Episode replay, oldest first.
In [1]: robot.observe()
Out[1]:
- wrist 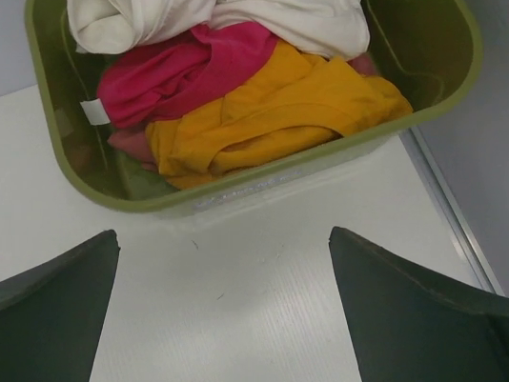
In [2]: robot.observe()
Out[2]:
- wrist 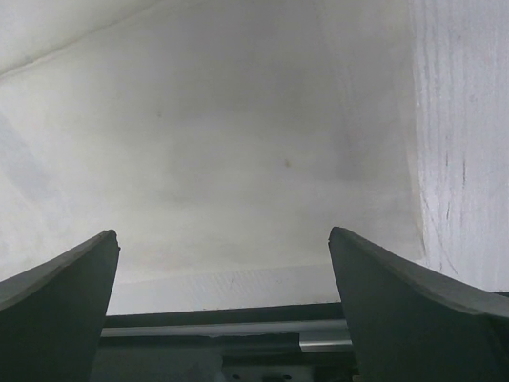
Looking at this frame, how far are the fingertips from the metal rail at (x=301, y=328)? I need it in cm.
I'd put it at 13.3 cm.

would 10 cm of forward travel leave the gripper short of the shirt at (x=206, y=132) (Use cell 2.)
no

